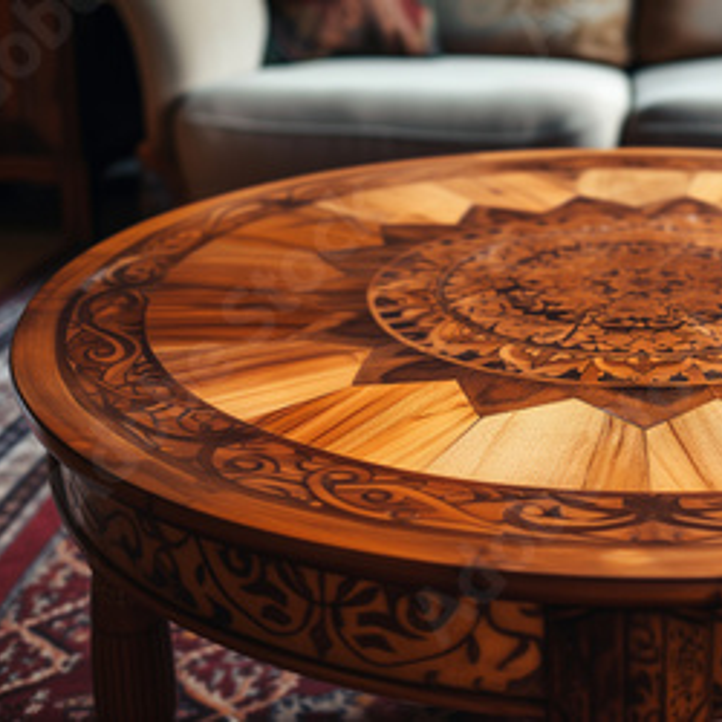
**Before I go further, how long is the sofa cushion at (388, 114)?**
At its longest, the sofa cushion at (388, 114) measures roughly 64 centimeters.

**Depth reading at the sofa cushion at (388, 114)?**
From the viewpoint of this photo, the sofa cushion at (388, 114) is 266 centimeters away.

